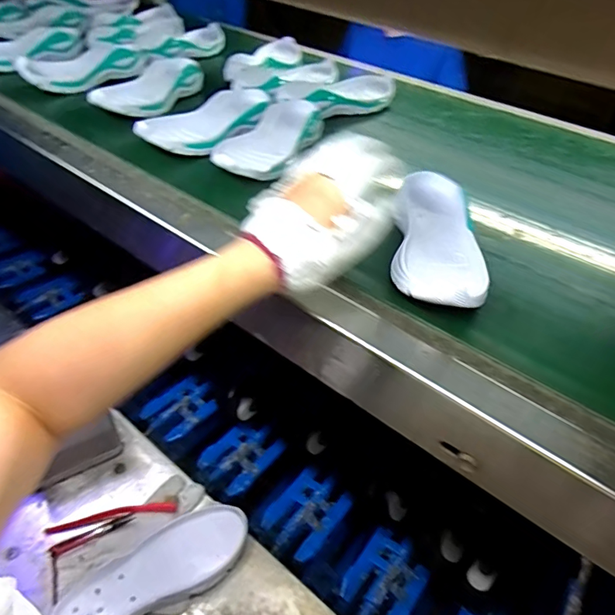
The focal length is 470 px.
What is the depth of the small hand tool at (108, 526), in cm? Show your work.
Edges: (48, 549), (178, 506)
True size across the line of sight ≈ 18.5 cm
Apparent size = √((178 − 48)² + (549 − 506)²) = 137 px
Depth = focal length × true size / apparent size = 470 × 18.5 / 137 = 63.5 cm
